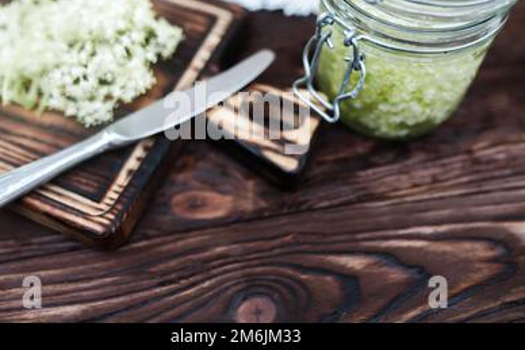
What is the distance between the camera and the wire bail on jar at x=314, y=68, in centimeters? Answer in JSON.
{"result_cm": 52.4}

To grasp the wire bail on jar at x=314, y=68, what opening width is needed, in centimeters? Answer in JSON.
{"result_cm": 3.5}

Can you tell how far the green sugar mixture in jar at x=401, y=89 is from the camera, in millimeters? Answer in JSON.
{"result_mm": 508}

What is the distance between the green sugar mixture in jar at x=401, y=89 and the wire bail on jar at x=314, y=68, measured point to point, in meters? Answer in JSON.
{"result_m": 0.051}

